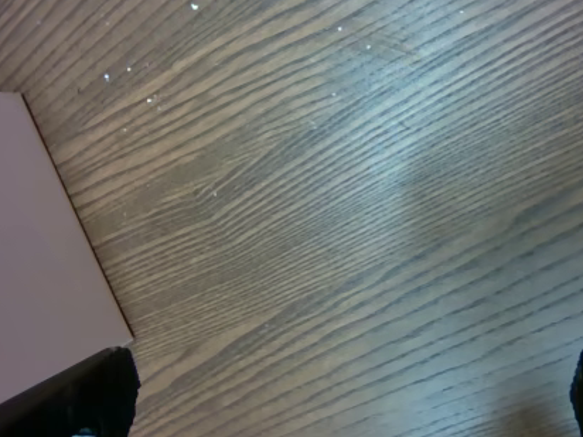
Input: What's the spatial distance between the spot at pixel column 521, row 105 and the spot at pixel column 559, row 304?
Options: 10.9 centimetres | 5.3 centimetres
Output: 10.9 centimetres
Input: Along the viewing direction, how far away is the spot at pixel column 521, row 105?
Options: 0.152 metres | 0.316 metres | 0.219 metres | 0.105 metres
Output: 0.219 metres
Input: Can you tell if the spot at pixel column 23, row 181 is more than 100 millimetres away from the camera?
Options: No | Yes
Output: Yes
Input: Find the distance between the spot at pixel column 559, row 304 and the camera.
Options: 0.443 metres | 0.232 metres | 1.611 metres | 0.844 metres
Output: 0.232 metres
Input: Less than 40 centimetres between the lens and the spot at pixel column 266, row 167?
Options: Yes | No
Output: Yes
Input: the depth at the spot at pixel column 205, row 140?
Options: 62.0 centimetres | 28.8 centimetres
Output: 28.8 centimetres
